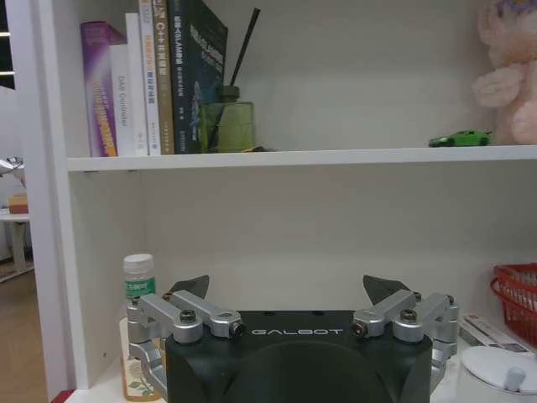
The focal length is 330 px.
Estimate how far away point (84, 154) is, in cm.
49.8
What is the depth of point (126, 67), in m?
0.494
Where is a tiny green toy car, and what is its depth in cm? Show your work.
Pixel: (459, 138)
Edges: (430, 139), (490, 137)
Apparent size = √((490 - 430)² + (139 - 137)²) = 60 px
Physical size ≈ 7.9 cm
Distance = focal length · physical size / apparent size = 330 · 7.9 / 60 = 43.5 cm
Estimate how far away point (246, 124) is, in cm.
55.3
